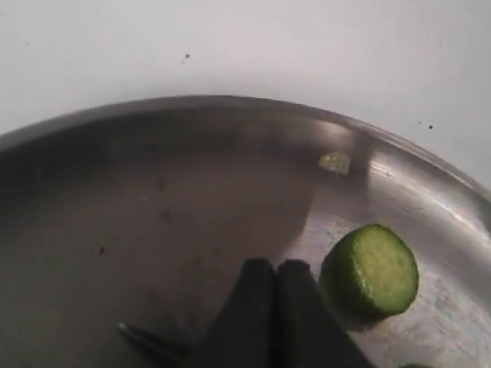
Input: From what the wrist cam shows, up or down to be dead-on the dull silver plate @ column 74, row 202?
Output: Up.
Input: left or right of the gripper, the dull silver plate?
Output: Left.
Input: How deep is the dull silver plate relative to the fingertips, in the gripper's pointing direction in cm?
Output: Around 1.3 cm.
